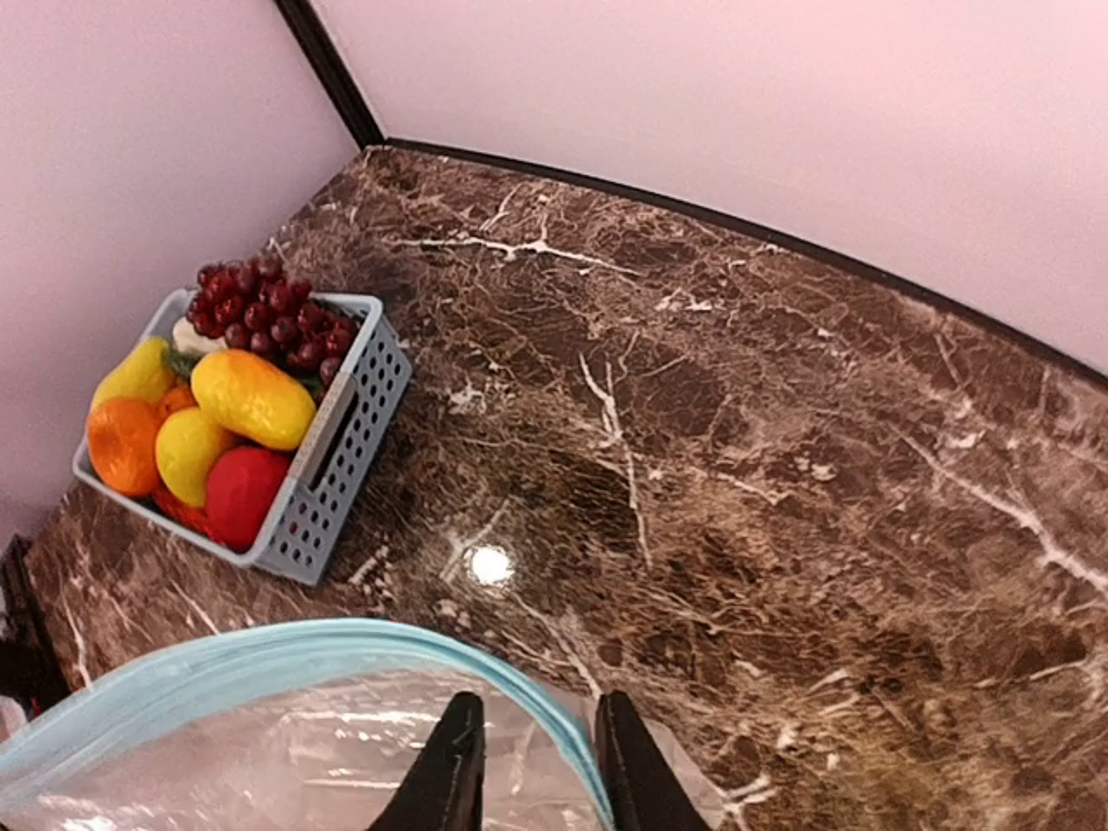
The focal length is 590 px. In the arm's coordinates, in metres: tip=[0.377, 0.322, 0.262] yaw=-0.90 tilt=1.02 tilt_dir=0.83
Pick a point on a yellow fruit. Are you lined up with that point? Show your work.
Yellow fruit: at (191, 442)
Spot straight below the gripper: (655, 734)
Offset right in the image ≈ -0.302 m
Offset up in the image ≈ 0.181 m
Image right, in the arm's axes = (cos(yaw), sin(yaw)) = (cos(-0.90), sin(-0.90)) = (0.622, -0.783)
Image up, in the arm's axes = (-sin(yaw), cos(yaw)) = (0.783, 0.622)
Move = offset right · image right + offset up · image up = -0.302 · (0.622, -0.783) + 0.181 · (0.783, 0.622) = (-0.046, 0.349) m
Target = tip + move = (0.377, 0.322) + (-0.046, 0.349) = (0.331, 0.671) m
Distance to move = √((-0.046)² + 0.349²) = 0.352 m
Lined up (within 0.02 m)? 0.352 ≥ 0.02, so no
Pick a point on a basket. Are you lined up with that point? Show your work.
Basket: at (305, 518)
Spot straight below the gripper: (655, 734)
Offset right in the image ≈ -0.216 m
Offset up in the image ≈ 0.135 m
Image right, in the arm's axes = (cos(yaw), sin(yaw)) = (cos(-0.90), sin(-0.90)) = (0.622, -0.783)
Image up, in the arm's axes = (-sin(yaw), cos(yaw)) = (0.783, 0.622)
Move = offset right · image right + offset up · image up = -0.216 · (0.622, -0.783) + 0.135 · (0.783, 0.622) = (-0.029, 0.253) m
Target = tip + move = (0.377, 0.322) + (-0.029, 0.253) = (0.348, 0.575) m
Distance to move = √((-0.029)² + 0.253²) = 0.255 m
Lined up (within 0.02 m)? 0.255 ≥ 0.02, so no
